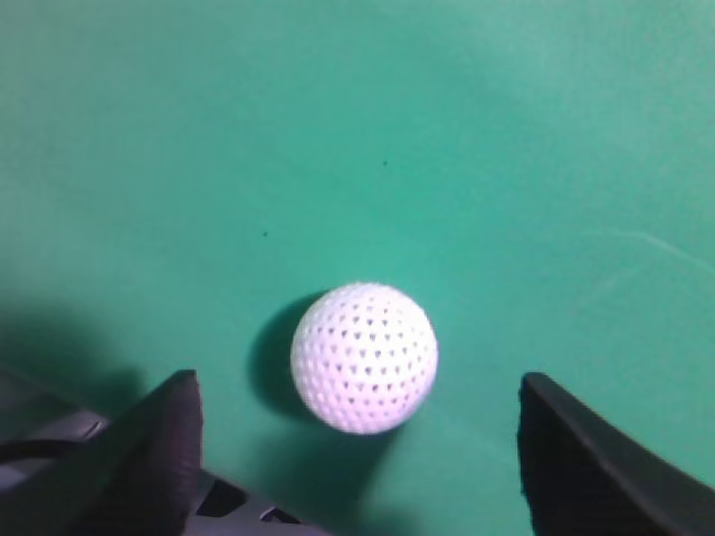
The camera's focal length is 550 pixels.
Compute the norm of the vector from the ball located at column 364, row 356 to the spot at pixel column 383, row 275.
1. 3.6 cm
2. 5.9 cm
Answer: 1
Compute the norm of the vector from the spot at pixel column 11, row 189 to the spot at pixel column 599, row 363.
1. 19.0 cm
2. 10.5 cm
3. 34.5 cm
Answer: 1
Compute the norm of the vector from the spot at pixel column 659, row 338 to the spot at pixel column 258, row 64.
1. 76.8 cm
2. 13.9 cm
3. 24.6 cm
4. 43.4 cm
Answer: 2
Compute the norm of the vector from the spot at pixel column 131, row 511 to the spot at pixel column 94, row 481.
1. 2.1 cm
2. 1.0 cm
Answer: 2
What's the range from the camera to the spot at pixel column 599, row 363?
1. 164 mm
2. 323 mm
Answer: 1
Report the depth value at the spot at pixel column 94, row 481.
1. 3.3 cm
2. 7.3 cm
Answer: 2
